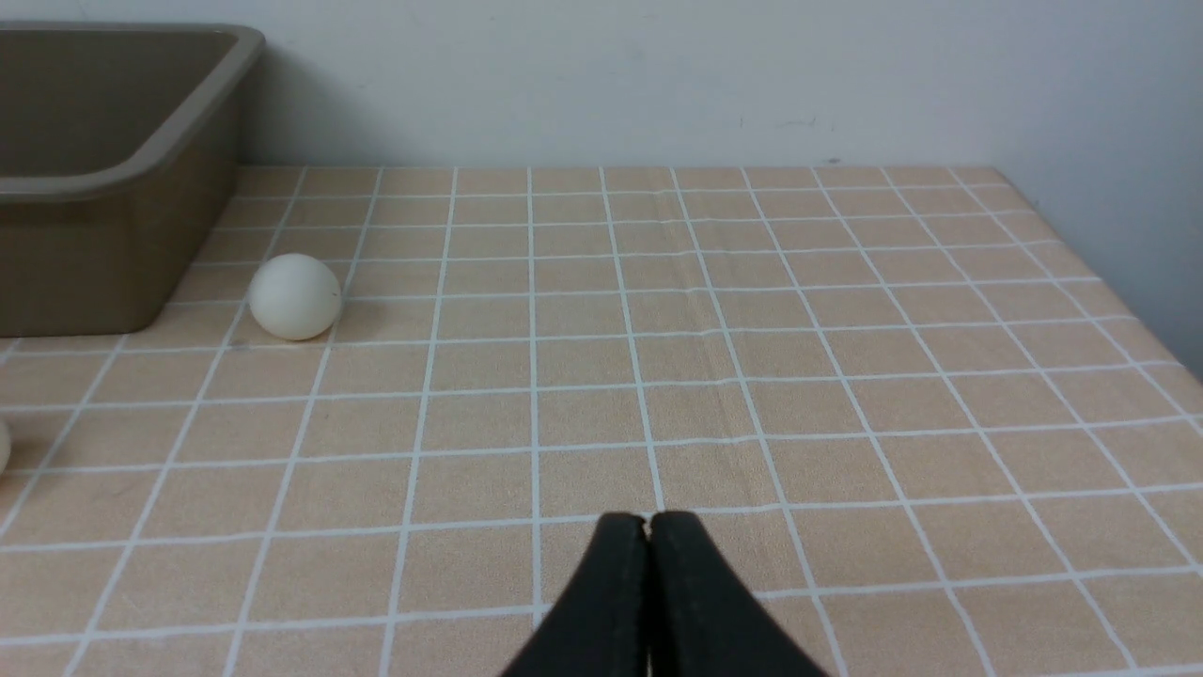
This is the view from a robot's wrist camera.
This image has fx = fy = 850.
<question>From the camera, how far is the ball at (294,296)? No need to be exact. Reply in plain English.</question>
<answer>The ball at (294,296) appears at a camera distance of 0.39 m.</answer>
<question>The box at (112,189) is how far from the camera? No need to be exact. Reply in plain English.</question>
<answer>Measured from the camera, the box at (112,189) is 0.34 m away.</answer>
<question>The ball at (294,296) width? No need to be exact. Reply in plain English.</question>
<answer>For the ball at (294,296), the width is 0.04 m.</answer>
